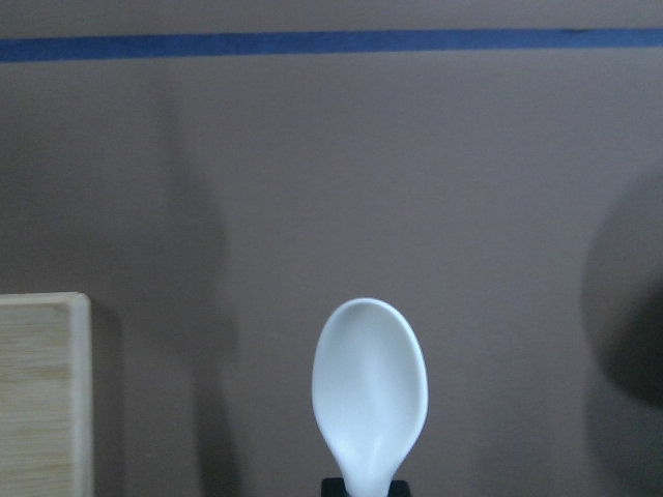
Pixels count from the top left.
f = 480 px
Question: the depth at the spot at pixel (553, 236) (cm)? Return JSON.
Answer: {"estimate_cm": 25}

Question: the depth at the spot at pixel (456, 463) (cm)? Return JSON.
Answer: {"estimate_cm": 25}

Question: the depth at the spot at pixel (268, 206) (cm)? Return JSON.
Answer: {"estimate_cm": 23}

